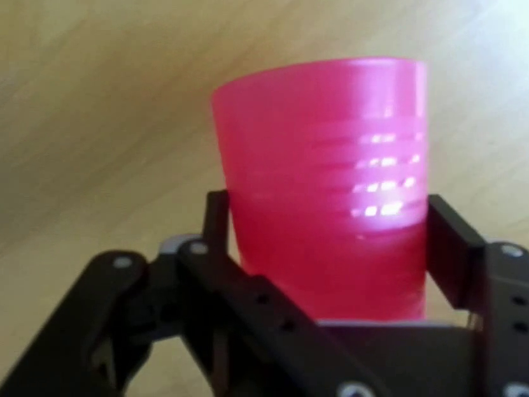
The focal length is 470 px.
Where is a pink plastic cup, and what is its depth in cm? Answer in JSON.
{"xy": [322, 131], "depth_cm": 12.9}
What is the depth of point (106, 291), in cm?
10.3
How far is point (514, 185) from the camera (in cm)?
23.6
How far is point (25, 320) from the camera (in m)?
0.282
